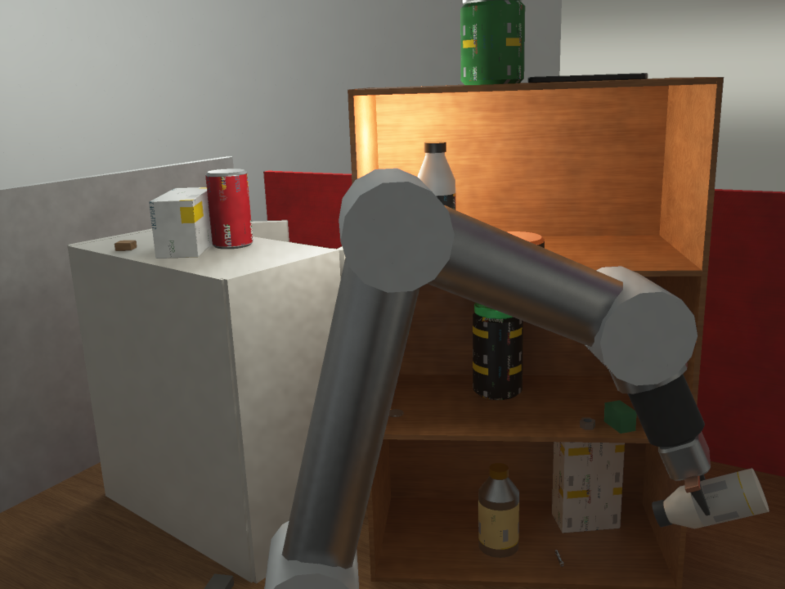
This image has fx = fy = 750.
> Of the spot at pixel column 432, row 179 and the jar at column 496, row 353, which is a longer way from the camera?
It's the jar at column 496, row 353.
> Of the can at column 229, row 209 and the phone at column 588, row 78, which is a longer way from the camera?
It's the can.
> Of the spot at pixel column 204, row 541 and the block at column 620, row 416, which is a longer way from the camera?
It's the spot at pixel column 204, row 541.
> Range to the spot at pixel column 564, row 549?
Somewhere near 119.9 centimeters.
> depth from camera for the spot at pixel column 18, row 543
Somewhere near 127.8 centimeters.
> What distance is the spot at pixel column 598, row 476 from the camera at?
Estimated at 121.9 centimeters.
